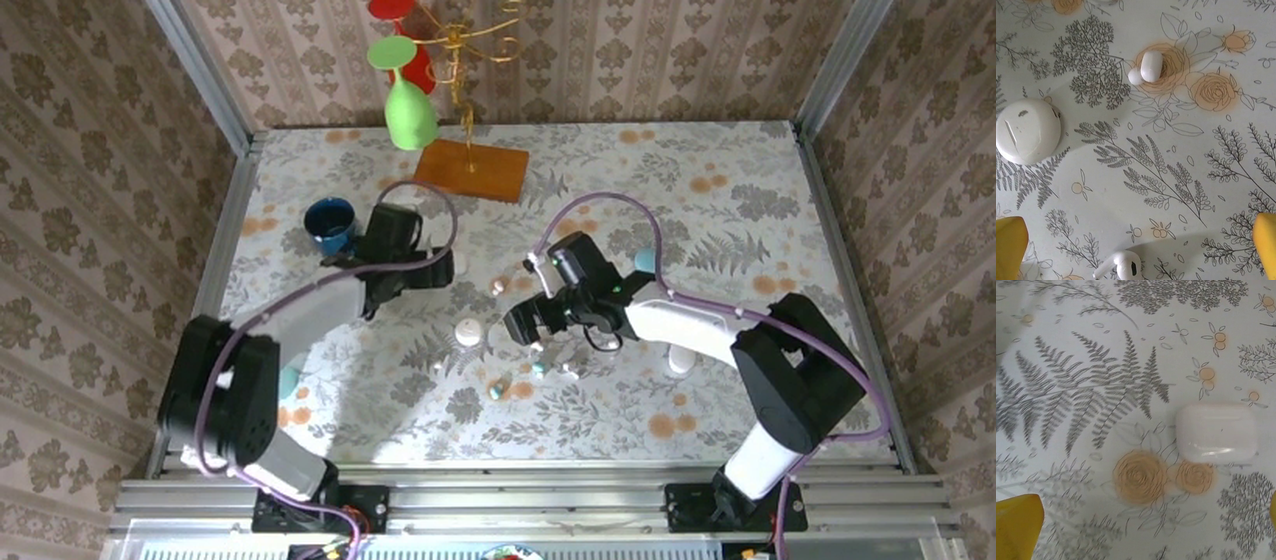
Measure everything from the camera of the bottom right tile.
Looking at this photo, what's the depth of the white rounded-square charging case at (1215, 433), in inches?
Estimated at 6.3 in.
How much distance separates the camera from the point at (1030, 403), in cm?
It's roughly 18.1 cm from the lens.
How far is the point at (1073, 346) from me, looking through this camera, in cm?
Close to 19.1 cm.
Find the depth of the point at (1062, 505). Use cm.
I'd estimate 16.6 cm.
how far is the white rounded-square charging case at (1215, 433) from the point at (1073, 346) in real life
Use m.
My estimate is 0.133 m.
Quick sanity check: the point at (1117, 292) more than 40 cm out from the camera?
no
